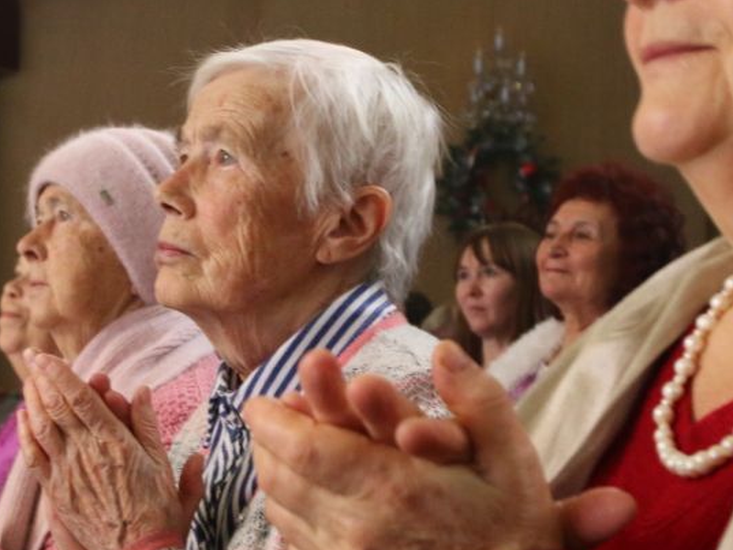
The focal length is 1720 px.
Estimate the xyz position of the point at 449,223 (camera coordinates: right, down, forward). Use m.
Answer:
(0.41, -0.26, 8.57)

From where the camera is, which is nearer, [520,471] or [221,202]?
[520,471]

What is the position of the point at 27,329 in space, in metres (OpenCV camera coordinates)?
(-0.64, 0.10, 3.26)

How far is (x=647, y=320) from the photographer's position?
4.47ft

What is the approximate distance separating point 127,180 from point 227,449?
3.04ft

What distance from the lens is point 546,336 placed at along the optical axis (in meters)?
4.12

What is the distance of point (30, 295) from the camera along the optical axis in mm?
2919

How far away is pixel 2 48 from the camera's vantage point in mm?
8403

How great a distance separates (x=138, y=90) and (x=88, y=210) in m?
6.04

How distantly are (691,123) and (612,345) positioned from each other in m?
0.25

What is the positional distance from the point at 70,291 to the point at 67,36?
19.9 feet

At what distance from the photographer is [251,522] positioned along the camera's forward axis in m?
1.76

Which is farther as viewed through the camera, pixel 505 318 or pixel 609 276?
pixel 505 318

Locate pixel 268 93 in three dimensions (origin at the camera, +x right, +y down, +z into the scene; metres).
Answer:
(-0.11, -0.21, 1.96)

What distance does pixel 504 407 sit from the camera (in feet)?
3.67

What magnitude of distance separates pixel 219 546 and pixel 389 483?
2.46 feet

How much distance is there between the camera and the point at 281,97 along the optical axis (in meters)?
1.96

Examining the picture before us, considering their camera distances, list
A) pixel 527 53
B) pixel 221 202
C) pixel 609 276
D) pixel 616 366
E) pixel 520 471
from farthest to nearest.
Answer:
pixel 527 53, pixel 609 276, pixel 221 202, pixel 616 366, pixel 520 471

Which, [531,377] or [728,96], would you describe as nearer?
[728,96]

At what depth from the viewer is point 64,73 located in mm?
8568

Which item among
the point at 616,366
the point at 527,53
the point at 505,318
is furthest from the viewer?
the point at 527,53

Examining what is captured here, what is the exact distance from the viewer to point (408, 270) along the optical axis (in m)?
2.06

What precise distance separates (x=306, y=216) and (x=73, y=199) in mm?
916
